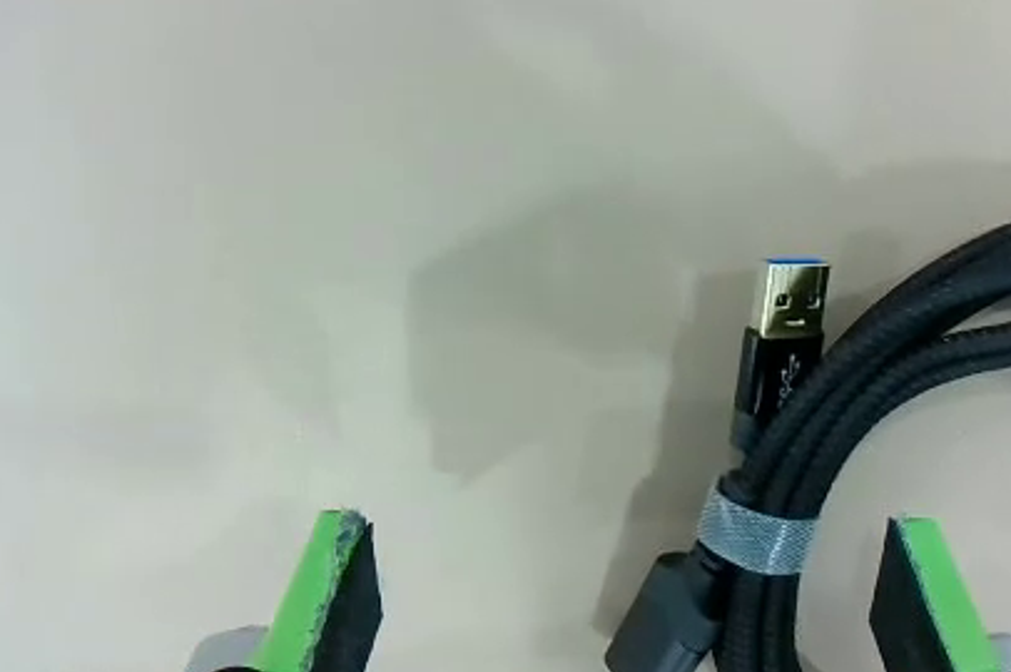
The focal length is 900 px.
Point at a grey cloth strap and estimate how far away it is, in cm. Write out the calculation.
Location: (760, 543)
Edge pixels: (699, 519), (808, 555)
Size in the image = sqrt((808 - 699)**2 + (555 - 519)**2) = 115 px
True size ~ 2.0 cm
Distance from the camera = focal length * true size / size in the image = 900 * 2.0 / 115 = 15.7 cm
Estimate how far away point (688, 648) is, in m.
0.158
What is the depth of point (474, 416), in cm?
16.8
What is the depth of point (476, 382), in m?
0.166
